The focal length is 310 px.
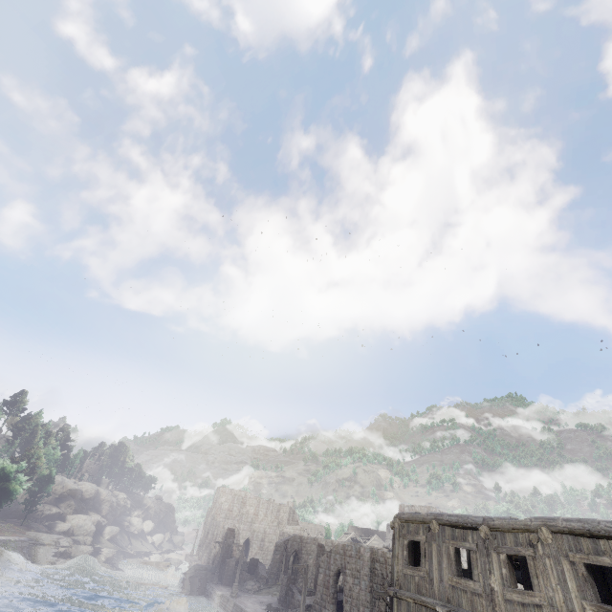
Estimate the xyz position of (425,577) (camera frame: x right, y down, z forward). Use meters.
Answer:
(4.97, 11.32, 12.77)

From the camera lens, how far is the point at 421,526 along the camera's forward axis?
1395 centimetres

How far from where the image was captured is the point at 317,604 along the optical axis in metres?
30.6

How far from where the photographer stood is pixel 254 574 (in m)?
47.8

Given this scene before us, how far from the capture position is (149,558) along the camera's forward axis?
7538 cm

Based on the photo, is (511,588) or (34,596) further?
(34,596)

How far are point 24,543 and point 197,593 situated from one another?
31591 millimetres

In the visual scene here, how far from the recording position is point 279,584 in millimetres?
44312

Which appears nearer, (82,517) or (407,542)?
(407,542)

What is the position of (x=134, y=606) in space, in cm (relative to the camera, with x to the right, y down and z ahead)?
(-1925, 3372, 3431)

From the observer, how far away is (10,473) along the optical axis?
48094 mm

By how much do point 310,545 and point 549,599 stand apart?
50.8 metres

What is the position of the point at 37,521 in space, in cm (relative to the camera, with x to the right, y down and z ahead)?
(-6021, 4840, 6869)

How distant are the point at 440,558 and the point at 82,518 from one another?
10217cm

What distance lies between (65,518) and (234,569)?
61.0 metres

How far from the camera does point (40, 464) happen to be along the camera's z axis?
62781mm

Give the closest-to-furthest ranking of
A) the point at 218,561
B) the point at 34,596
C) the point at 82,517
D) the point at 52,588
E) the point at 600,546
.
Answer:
the point at 600,546
the point at 34,596
the point at 52,588
the point at 218,561
the point at 82,517

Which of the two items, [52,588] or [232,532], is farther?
[232,532]

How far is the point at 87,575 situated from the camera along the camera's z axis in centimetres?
4272

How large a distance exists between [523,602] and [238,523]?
223ft

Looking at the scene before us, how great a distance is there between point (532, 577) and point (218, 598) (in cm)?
4268

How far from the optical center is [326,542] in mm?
51094

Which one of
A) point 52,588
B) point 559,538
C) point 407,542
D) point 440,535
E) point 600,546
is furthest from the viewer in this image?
point 52,588
